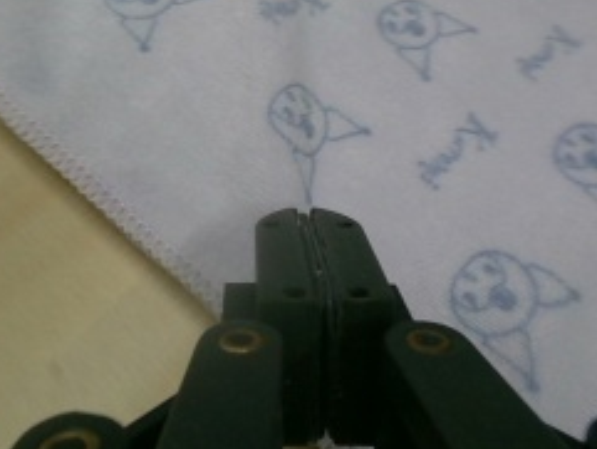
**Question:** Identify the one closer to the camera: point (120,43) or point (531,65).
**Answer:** Point (120,43).

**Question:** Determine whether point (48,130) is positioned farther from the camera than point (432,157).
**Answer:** No.

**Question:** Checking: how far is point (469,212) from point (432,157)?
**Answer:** 2.1 centimeters.

